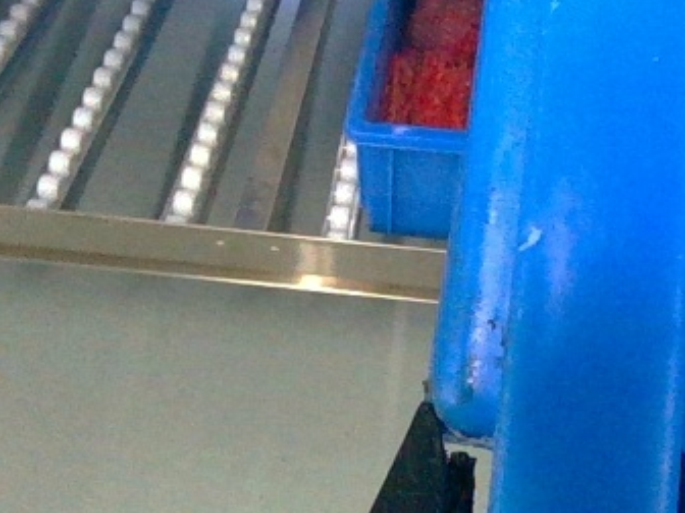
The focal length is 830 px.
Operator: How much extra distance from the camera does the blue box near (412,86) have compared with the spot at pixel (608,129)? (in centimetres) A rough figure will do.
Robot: 86 cm
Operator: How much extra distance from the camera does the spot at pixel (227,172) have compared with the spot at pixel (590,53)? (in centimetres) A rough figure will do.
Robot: 92 cm
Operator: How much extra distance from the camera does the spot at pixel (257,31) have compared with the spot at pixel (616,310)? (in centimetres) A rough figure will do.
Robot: 99 cm
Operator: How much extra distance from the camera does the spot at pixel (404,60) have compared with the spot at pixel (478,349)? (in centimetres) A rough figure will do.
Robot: 87 cm
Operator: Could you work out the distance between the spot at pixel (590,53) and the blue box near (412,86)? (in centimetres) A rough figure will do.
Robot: 88 cm
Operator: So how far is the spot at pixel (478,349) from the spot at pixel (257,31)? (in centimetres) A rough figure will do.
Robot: 103 cm
